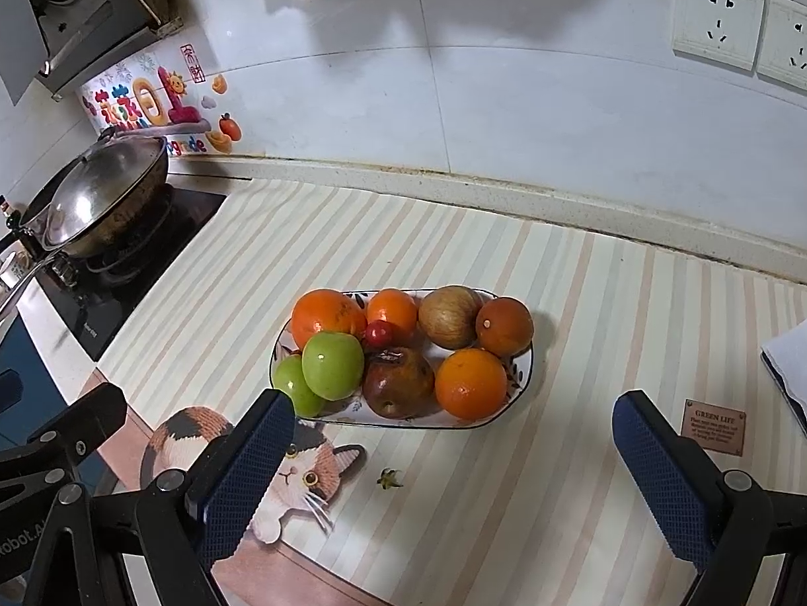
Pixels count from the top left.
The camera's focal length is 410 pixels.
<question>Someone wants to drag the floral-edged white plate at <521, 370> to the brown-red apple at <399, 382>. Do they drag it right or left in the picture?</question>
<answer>left</answer>
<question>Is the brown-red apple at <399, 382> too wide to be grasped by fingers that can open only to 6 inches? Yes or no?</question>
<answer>no</answer>
